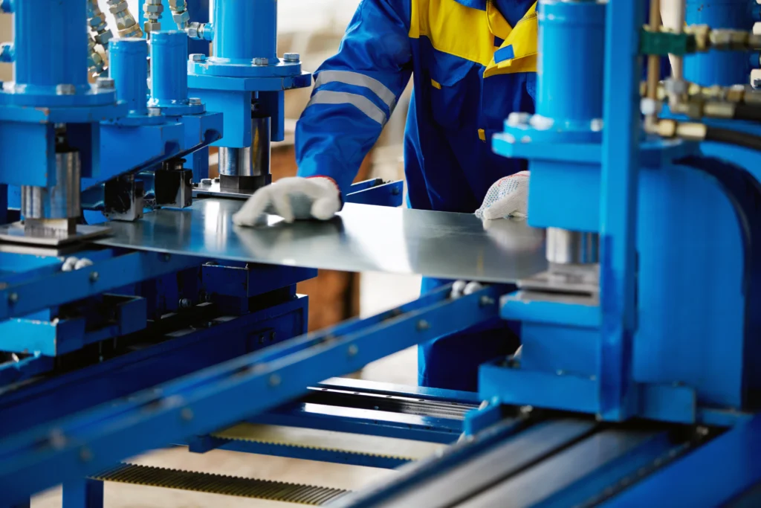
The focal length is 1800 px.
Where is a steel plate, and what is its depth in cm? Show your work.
Position in the image: (346, 241)
Edge pixels: (108, 225), (541, 250)
Span in pixels = √((541 − 108)² + (250 − 225)²) = 434 px
Physical span ≈ 61.5 cm
Distance from the camera = focal length × physical span ÷ span in pixels = 1800 × 61.5 ÷ 434 = 255.1 cm
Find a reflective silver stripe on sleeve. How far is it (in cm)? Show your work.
Position in the image: (358, 82)
Edge pixels: (319, 72), (395, 96)
Span in pixels = √((395 − 319)² + (96 − 72)²) = 80 px
Physical span ≈ 13.9 cm
Distance from the camera = focal length × physical span ÷ span in pixels = 1800 × 13.9 ÷ 80 = 312.8 cm
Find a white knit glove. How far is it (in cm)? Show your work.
Position in the image: (291, 201)
Edge pixels: (232, 216), (340, 193)
Span in pixels = √((340 − 232)² + (216 − 193)²) = 110 px
Physical span ≈ 16.3 cm
Distance from the camera = focal length × physical span ÷ span in pixels = 1800 × 16.3 ÷ 110 = 266.7 cm
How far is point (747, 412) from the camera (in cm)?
221.9
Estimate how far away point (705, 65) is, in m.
2.974
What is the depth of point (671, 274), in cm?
222.3
